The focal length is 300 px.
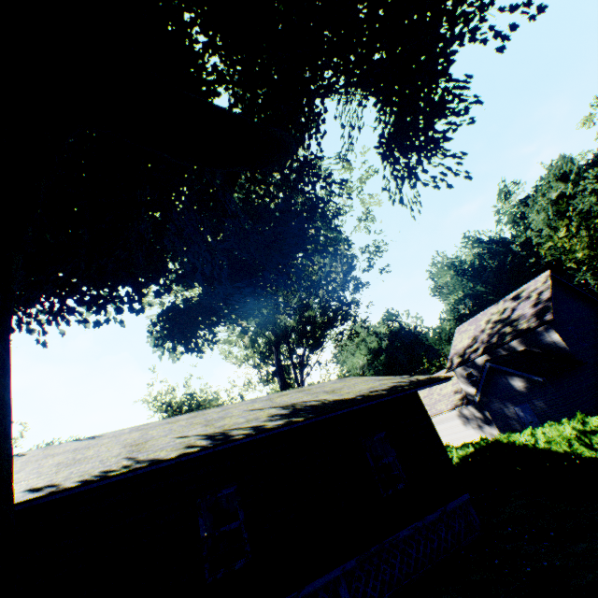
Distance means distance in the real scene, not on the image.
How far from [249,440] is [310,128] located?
12383 millimetres

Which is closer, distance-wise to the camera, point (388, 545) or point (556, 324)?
point (388, 545)

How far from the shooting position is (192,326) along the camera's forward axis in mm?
10656

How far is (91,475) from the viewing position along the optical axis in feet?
20.1

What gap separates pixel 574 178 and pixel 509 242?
15.0 m

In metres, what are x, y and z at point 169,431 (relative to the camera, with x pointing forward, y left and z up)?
(9.48, 4.10, -4.19)

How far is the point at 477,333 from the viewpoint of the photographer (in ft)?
101

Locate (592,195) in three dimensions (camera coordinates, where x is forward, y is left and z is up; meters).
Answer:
(50.12, -49.26, 17.31)

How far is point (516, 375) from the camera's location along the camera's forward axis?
21.0 m

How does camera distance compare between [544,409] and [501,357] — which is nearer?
[544,409]

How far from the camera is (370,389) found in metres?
10.8

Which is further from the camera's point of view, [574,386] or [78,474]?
[574,386]

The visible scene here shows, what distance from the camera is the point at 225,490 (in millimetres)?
7512

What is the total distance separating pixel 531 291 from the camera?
2744 cm

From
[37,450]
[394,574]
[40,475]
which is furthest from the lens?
[37,450]

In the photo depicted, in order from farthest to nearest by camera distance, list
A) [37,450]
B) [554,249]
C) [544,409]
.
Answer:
[554,249] > [544,409] > [37,450]

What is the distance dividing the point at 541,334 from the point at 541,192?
47.0 meters

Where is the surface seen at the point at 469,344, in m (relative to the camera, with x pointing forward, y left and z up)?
(30.88, -17.61, -4.68)

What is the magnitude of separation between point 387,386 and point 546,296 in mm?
22982

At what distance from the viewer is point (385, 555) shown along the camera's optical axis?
26.3 feet

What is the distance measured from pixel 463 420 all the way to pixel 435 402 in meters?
4.39

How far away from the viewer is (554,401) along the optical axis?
19109mm

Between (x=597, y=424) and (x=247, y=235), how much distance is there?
13050 millimetres
